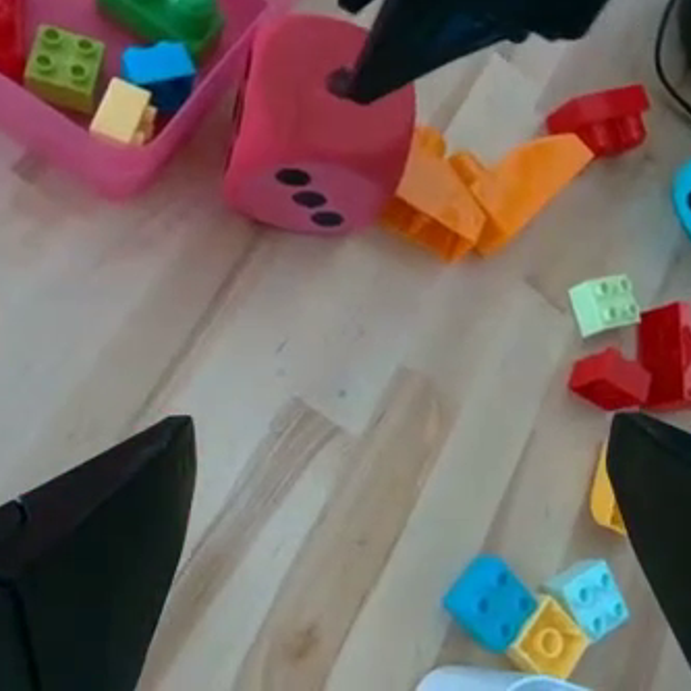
Query: From the camera's view, would pushing the red die at (320, 152) on its right side make it slide toward the blue brick at (490, 604)?
Result: no
Query: For someone standing opposite the camera and facing it, is the blue brick at (490, 604) to their left or right of the red die at (320, 152)?
Result: left
